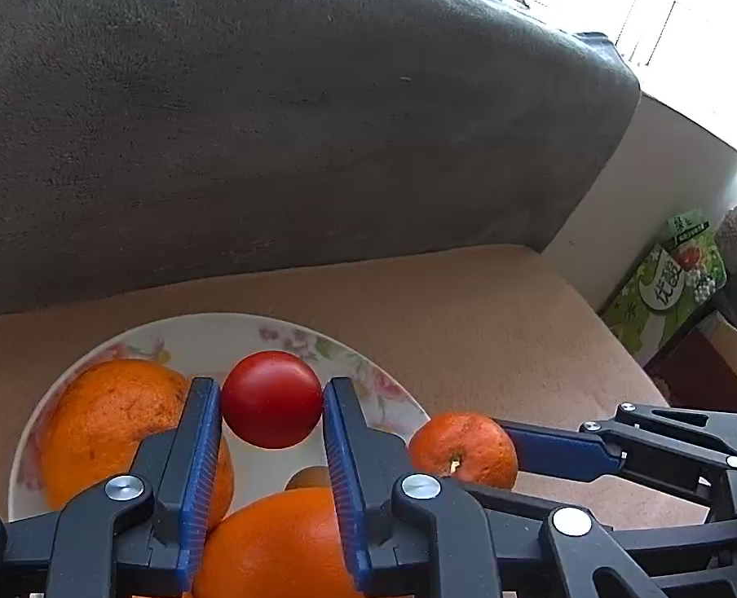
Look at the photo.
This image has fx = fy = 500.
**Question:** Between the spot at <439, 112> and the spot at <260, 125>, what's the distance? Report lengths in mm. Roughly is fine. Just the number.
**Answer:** 106

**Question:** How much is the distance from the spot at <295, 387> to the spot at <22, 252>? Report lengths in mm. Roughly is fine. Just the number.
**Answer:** 130

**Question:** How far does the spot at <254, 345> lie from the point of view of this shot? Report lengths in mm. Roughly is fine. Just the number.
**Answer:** 229

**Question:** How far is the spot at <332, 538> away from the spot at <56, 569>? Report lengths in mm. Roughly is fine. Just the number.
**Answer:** 97

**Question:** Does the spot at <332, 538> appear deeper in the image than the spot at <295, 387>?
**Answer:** yes

